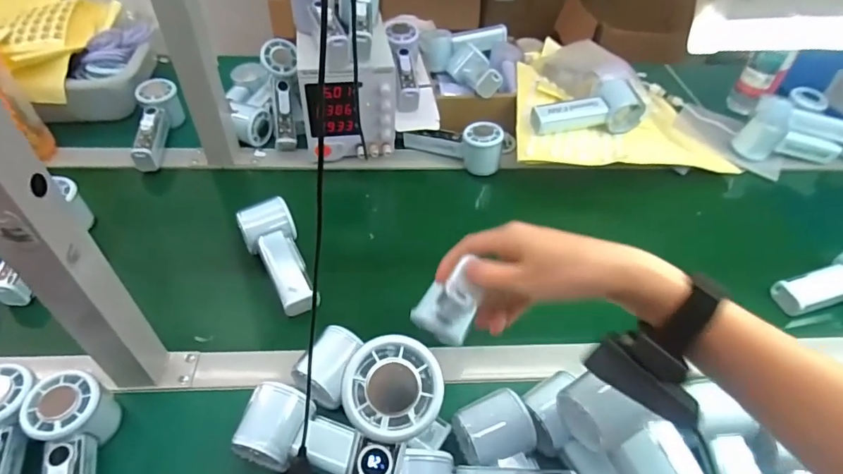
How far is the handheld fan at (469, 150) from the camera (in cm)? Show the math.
Edges: (403, 143), (503, 143)
Physical span ~ 14.7 cm
Apparent span = 503 - 403 = 100 px
Focal length ~ 480 px
Distance = focal length * physical span / apparent span = 480 * 14.7 / 100 = 70.6 cm
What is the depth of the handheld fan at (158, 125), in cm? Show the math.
Edges: (160, 77), (154, 171)
Physical span ~ 14.0 cm
Apparent span = sqrt((160 - 154)**2 + (171 - 77)**2) = 94 px
Distance = focal length * physical span / apparent span = 480 * 14.0 / 94 = 71.5 cm
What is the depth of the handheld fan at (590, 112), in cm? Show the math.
Edges: (532, 108), (645, 106)
Physical span ~ 16.4 cm
Apparent span = sqrt((645 - 532)**2 + (108 - 106)**2) = 113 px
Distance = focal length * physical span / apparent span = 480 * 16.4 / 113 = 69.7 cm
